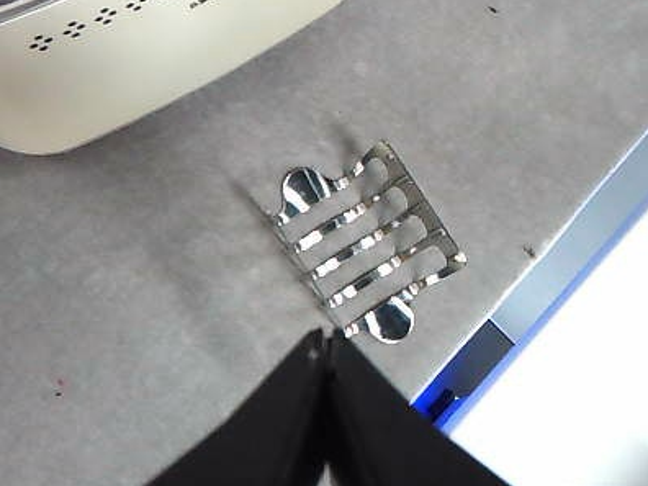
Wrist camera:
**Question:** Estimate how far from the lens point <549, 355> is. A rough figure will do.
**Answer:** It's 18 inches away.

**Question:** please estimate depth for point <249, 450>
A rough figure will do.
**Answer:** That's 4 inches.

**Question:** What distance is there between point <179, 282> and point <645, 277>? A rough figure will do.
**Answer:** About 11 inches.

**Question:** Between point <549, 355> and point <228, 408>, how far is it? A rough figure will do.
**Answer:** I'd say 8 inches.

